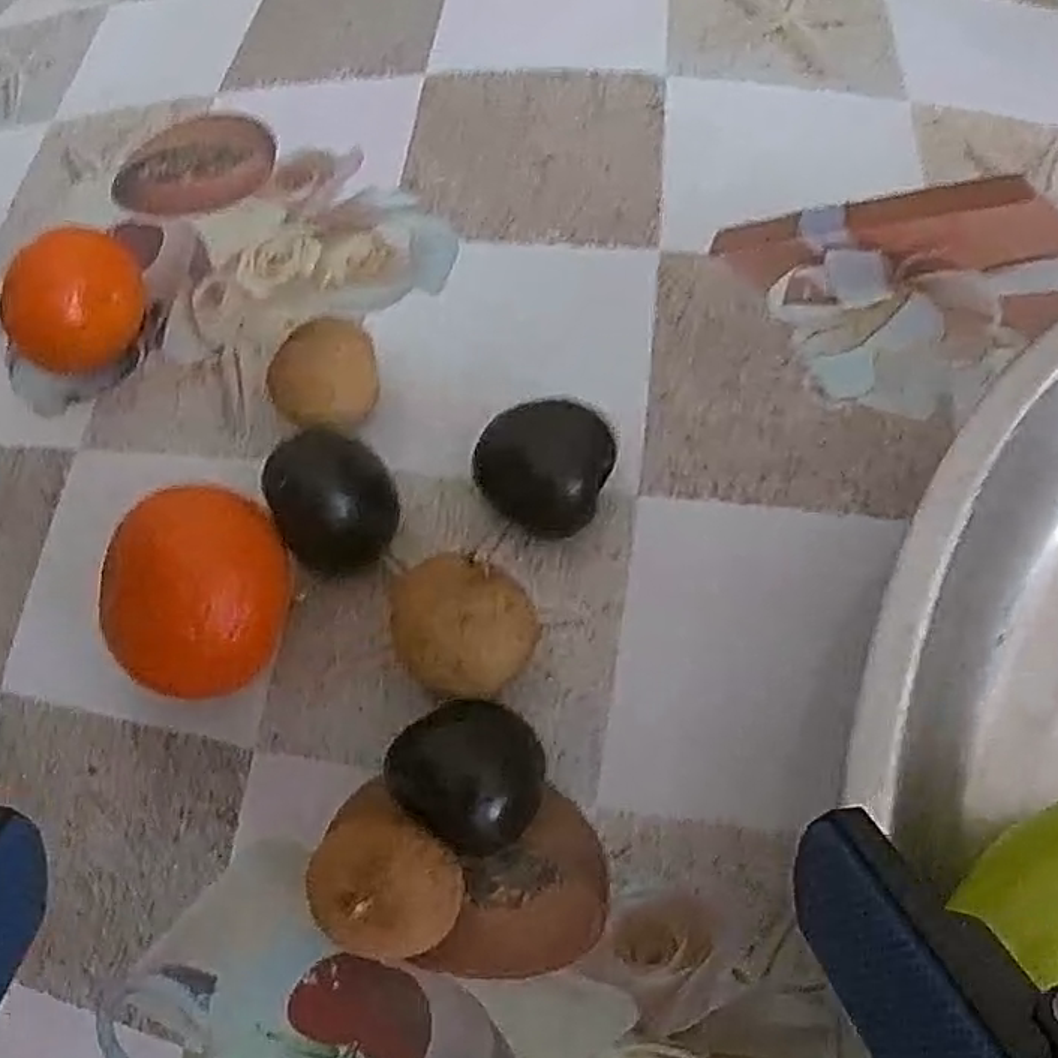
Should I advise someone starting from the brown round fruit near (x=463, y=618) to search to the right in the image for the small orange near (x=197, y=577)? No.
After the wrist spins the camera half a turn around its viewing axis, where would the brown round fruit near (x=463, y=618) be relative to the small orange near (x=197, y=577): left or right? Left.
